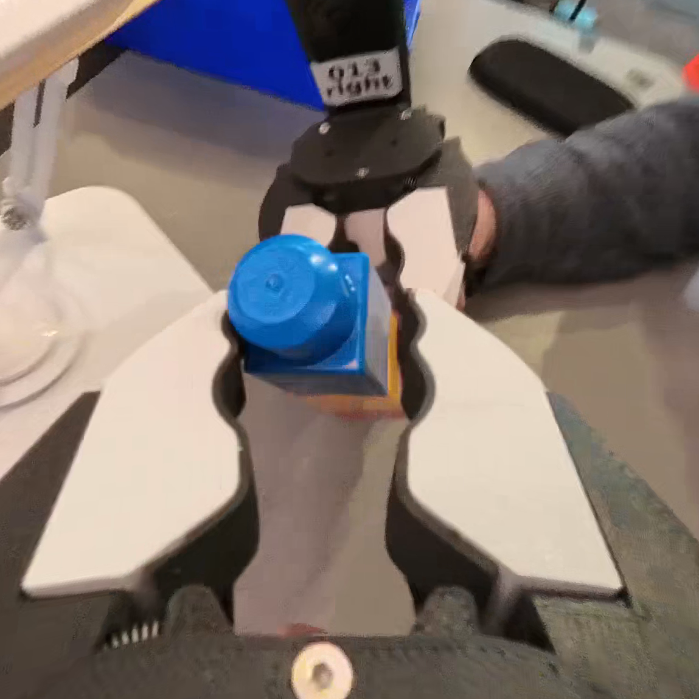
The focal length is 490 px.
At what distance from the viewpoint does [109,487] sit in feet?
0.235

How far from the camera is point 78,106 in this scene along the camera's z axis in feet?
1.193

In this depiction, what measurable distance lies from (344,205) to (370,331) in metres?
0.127

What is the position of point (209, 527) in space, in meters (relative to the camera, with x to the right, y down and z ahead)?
(-0.020, 0.024, 0.067)

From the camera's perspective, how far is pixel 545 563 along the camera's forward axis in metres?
0.066

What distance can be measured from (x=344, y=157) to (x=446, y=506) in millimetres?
196

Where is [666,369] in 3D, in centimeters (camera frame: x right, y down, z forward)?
(22.9, 1.4, 37.1)

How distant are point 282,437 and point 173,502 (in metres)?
0.204

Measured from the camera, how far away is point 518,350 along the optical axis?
0.348 meters

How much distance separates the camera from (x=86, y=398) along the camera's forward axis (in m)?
0.088

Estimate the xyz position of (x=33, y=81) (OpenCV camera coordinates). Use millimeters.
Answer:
(-103, -87, 151)

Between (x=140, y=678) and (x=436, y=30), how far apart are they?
662mm

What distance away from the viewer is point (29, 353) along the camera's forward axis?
9.79 inches

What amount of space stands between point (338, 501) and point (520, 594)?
207 mm

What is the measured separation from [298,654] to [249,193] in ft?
1.152

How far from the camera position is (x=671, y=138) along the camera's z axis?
0.368m

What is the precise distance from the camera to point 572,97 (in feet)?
1.677

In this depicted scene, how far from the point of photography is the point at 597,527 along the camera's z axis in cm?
7.0
